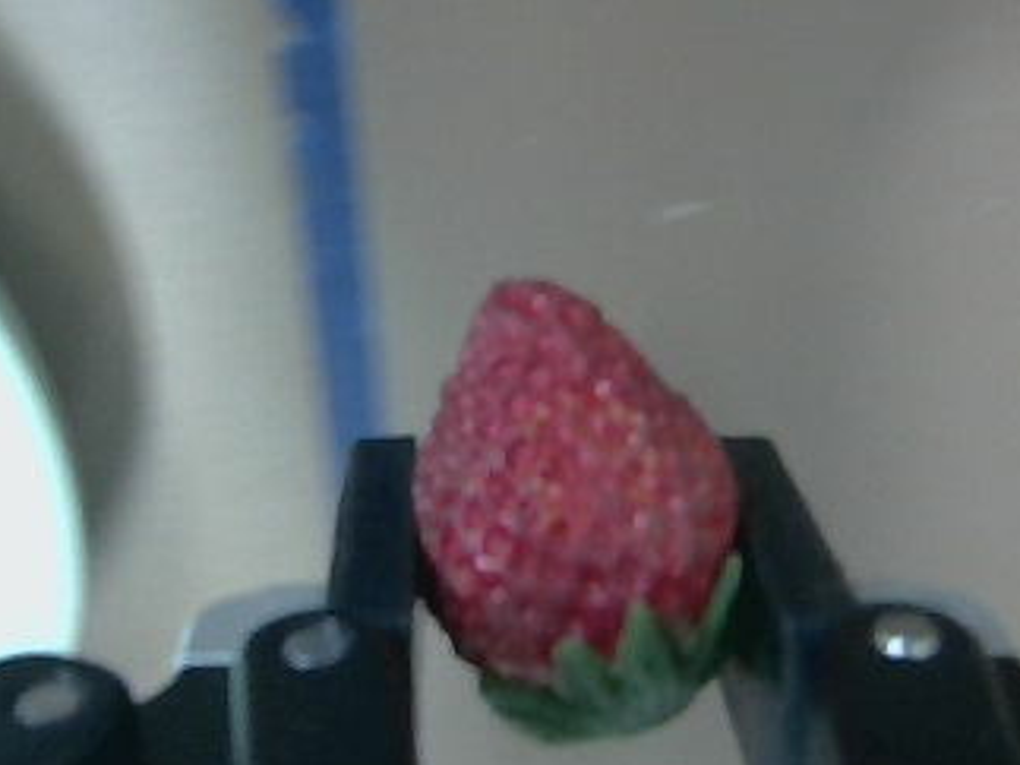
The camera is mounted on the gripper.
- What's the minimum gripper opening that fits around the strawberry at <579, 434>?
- 29 millimetres
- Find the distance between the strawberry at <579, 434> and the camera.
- 126 millimetres
